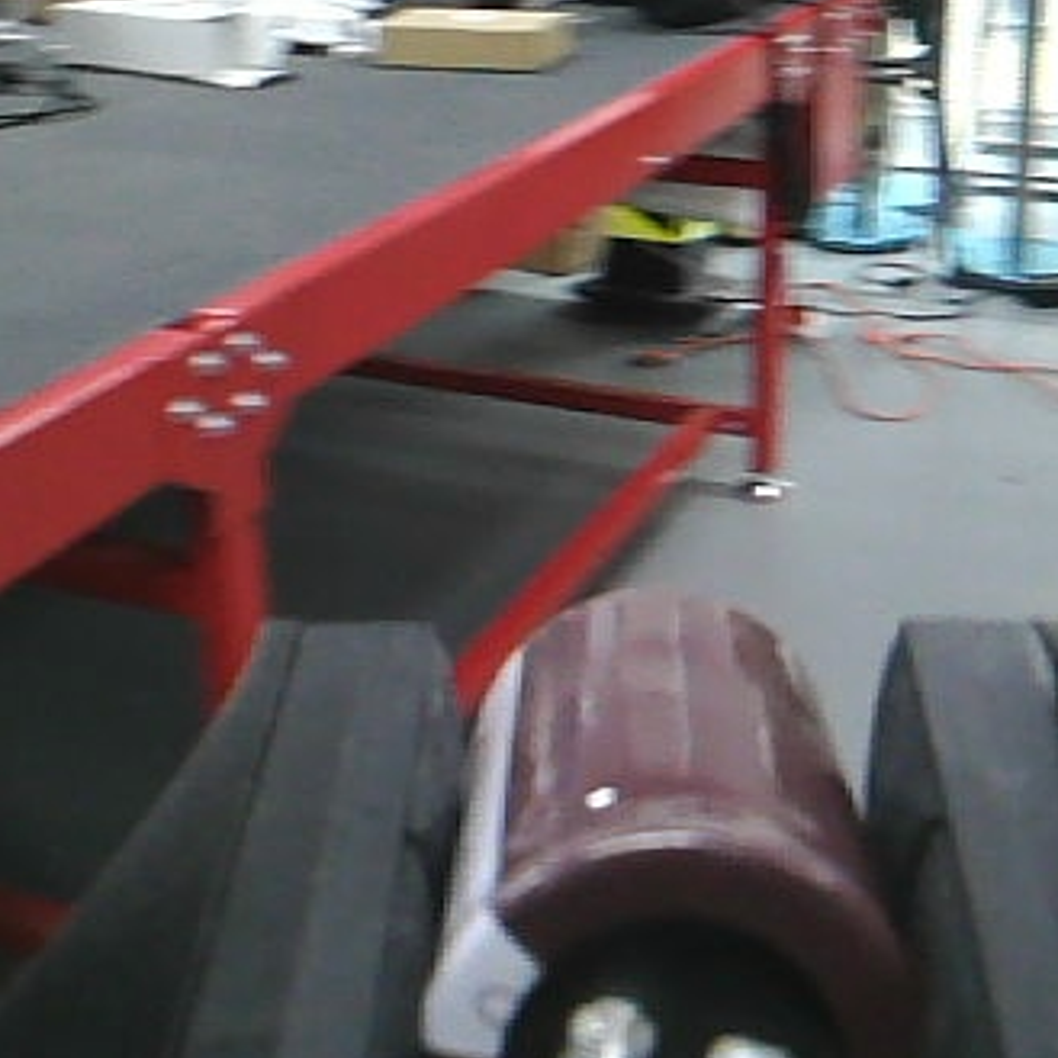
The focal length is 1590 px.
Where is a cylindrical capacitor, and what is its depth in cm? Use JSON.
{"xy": [680, 821], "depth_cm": 9.0}
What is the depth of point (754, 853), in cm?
8.9
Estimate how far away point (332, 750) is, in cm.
9.7
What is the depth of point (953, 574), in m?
2.283
